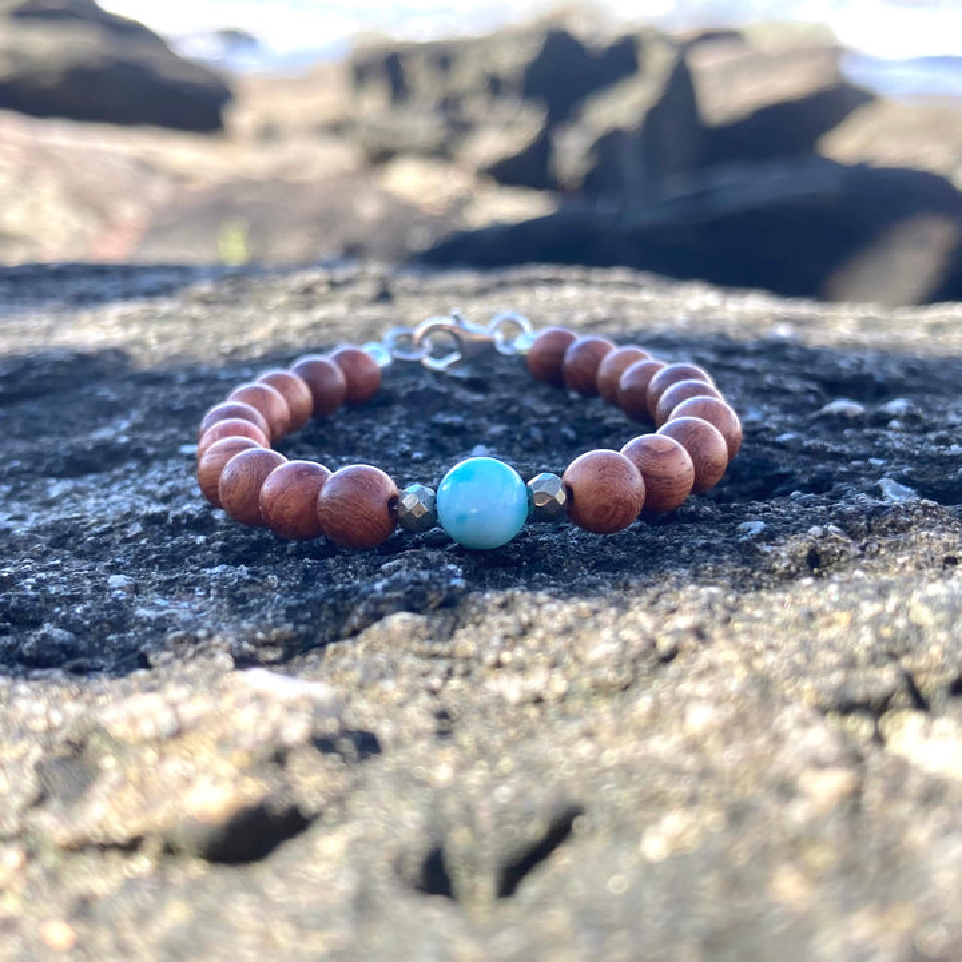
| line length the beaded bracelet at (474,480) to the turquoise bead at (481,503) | 3 mm. |
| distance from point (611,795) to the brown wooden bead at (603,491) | 40 mm. |
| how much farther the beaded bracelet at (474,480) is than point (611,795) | 29 mm. |
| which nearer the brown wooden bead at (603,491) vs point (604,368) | The brown wooden bead at (603,491). |
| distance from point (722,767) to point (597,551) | 35 mm. |
